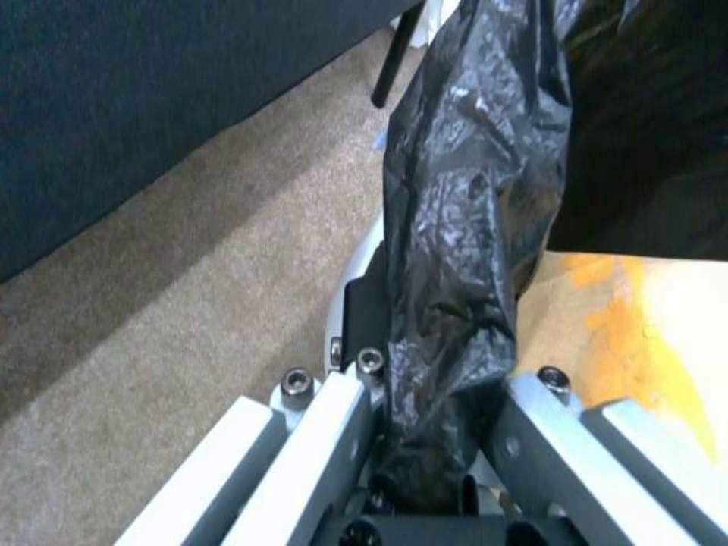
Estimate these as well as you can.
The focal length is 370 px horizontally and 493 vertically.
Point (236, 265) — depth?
About 46 centimeters from the camera.
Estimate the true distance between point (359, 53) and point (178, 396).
Close to 50 centimeters.
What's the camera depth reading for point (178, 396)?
Depth: 40 centimeters.
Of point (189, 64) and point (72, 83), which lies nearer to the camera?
Looks like point (72, 83).
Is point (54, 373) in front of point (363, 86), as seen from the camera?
Yes
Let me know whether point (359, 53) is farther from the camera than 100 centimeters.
No
